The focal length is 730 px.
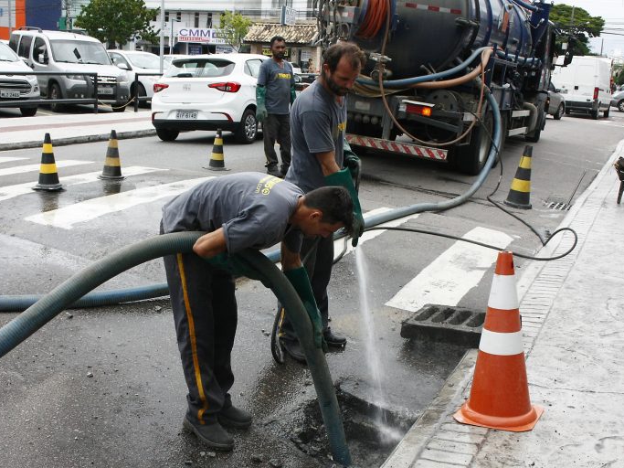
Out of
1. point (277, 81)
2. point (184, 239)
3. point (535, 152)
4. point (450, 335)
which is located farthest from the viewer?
point (535, 152)

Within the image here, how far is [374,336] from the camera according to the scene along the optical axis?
5.10m

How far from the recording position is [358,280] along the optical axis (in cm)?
625

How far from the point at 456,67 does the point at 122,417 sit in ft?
26.9

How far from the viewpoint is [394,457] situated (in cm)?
339

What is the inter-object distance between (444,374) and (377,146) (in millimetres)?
6518

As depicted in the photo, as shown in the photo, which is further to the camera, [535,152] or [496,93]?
[535,152]

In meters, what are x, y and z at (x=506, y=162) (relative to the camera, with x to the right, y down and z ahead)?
(3.81, -1.40, 14.43)

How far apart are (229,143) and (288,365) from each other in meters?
9.82

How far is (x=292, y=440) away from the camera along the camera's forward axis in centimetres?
374

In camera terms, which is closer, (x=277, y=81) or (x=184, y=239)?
(x=184, y=239)

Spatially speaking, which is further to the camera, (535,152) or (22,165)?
(535,152)

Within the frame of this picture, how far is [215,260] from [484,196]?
7.80 metres

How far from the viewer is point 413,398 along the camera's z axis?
14.1 ft

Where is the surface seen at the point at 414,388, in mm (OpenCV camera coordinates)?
(616, 927, 4428)

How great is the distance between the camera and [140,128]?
15.7 meters

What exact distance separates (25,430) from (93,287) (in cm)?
101

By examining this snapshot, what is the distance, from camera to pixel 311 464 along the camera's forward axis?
139 inches

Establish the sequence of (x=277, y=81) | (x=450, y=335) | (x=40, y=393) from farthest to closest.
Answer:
(x=277, y=81), (x=450, y=335), (x=40, y=393)

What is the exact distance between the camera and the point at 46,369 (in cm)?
416

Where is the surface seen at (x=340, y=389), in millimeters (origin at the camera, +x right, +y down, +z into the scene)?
(166, 916, 4316)

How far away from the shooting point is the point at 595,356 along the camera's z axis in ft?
15.2

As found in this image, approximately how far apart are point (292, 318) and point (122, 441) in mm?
1028
